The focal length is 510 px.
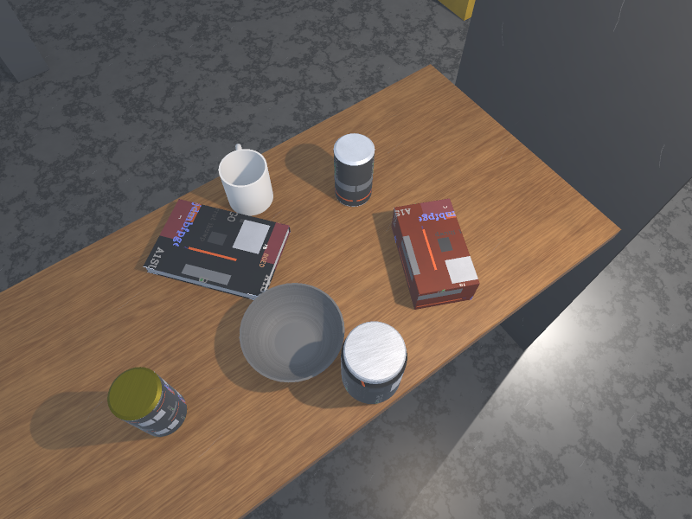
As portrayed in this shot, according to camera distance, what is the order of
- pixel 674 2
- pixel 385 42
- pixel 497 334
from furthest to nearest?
1. pixel 385 42
2. pixel 497 334
3. pixel 674 2

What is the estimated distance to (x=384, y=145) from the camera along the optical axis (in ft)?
3.179

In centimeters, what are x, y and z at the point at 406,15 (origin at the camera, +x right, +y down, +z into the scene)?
(28.8, -117.0, 243.1)

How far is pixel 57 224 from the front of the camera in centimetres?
186.4

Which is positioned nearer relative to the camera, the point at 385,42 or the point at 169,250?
the point at 169,250

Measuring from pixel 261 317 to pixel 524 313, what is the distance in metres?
0.989

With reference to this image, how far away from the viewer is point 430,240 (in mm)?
799

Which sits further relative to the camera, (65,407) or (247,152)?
(247,152)

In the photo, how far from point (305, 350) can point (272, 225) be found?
22.5cm

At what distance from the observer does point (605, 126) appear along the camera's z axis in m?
0.928

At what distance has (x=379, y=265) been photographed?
2.775ft

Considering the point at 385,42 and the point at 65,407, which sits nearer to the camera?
the point at 65,407

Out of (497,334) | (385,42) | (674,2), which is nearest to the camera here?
(674,2)

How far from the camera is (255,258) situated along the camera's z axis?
2.721ft

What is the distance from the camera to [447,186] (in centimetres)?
92.3

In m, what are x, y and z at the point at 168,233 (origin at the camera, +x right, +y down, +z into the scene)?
(-0.298, -0.044, 0.852)

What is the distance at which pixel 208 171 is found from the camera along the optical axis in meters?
1.980

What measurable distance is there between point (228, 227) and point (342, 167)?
0.218 m

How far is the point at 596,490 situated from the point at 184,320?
1284 millimetres

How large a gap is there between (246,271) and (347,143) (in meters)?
0.261

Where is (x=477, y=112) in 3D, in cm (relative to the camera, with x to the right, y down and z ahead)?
(26.1, -29.4, 101.1)

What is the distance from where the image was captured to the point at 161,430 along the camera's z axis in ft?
2.237

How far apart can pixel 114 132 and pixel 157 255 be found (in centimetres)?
148.9
